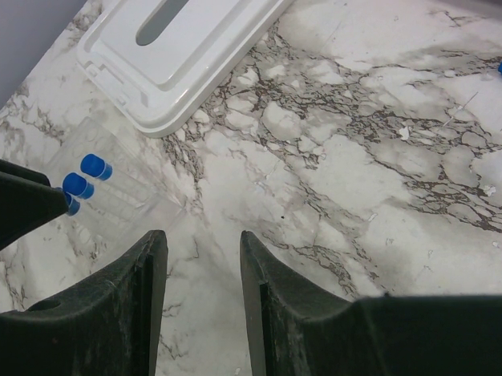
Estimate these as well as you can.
The white lid appears at a camera distance of 0.323 meters.
The sideways correction needed to align the end effector with the white lid is 0.048 meters left.
